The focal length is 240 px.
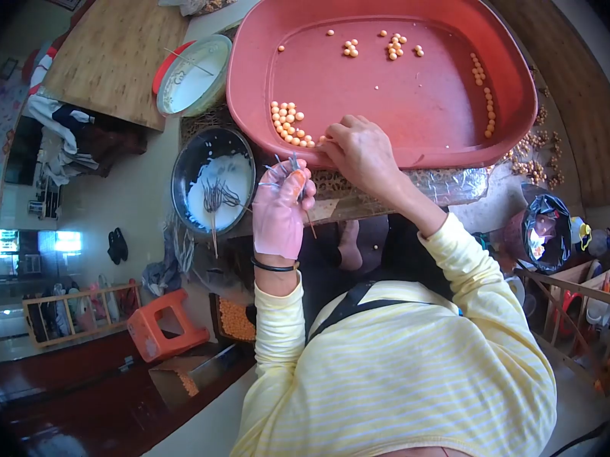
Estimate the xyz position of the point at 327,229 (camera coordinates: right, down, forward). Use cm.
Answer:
(7.7, 0.2, 81.5)

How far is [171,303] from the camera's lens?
950mm

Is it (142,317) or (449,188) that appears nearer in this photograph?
(449,188)

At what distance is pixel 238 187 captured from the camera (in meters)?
0.41

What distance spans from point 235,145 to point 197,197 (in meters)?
0.13

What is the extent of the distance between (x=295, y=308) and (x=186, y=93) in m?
0.51

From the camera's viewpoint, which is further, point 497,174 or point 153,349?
point 153,349

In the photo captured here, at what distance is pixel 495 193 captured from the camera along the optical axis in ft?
2.16

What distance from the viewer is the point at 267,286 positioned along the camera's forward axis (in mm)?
302

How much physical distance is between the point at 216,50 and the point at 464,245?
629 mm

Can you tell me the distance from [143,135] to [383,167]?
1.53 metres

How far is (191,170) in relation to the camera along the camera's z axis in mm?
444

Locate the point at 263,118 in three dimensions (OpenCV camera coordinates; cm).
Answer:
(-7.3, -19.3, 37.4)

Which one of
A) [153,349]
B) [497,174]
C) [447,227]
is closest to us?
[447,227]

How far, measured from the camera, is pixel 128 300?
1140 mm

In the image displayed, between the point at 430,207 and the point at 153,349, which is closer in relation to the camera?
the point at 430,207

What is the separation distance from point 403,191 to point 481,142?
0.20m

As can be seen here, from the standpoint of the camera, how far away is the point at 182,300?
1.03m

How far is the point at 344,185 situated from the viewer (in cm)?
36.4

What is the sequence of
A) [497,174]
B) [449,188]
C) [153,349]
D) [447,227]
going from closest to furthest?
[447,227], [449,188], [497,174], [153,349]

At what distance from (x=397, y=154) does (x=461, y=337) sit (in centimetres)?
26.5

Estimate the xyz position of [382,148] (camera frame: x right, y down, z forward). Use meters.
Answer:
(0.098, -0.102, 0.276)

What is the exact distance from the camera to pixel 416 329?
23.8 cm
